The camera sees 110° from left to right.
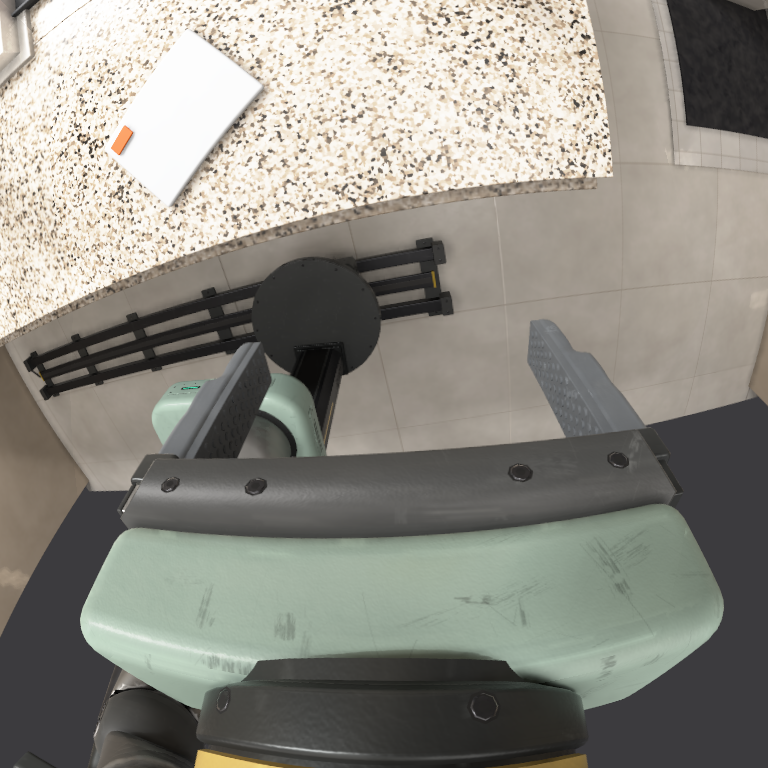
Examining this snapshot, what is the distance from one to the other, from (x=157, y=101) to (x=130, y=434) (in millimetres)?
1981

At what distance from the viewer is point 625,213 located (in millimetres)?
1192

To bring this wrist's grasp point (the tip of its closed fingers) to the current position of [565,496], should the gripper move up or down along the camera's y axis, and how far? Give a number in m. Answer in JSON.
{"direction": "down", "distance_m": 0.034}

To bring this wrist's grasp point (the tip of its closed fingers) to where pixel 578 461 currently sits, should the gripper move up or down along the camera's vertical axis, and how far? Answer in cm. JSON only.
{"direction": "down", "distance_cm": 2.9}

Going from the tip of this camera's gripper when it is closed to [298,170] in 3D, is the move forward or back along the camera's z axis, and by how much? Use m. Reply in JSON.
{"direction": "forward", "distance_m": 0.220}

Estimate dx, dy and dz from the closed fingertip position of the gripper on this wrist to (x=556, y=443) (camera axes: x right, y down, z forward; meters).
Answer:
(0.030, 0.026, -0.089)

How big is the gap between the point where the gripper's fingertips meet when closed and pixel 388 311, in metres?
1.272

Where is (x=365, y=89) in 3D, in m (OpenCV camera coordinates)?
(-0.019, -0.304, 0.334)

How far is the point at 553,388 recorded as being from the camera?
130 mm

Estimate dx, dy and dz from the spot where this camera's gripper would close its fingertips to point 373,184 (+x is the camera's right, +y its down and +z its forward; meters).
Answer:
(-0.016, -0.200, 0.229)

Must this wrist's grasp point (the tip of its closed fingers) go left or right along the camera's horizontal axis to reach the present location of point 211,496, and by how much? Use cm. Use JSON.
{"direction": "left", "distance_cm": 3.9}

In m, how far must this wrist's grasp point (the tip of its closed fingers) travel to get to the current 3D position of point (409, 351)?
1.387

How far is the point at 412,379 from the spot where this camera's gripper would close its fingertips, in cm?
145.3

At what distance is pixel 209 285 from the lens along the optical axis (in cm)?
140.3

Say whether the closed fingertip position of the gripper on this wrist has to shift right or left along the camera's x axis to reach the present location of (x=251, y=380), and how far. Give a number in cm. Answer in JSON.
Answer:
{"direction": "left", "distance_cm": 5.6}

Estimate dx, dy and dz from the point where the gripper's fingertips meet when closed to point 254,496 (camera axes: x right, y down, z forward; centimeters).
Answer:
(-3.0, 3.5, -9.2)

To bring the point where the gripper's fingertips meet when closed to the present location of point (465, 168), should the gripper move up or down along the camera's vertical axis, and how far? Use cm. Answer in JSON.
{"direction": "up", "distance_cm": 21.6}

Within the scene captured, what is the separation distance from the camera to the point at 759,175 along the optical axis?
0.996 meters

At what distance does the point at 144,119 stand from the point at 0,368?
2.235 meters

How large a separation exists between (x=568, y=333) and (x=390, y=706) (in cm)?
163.6
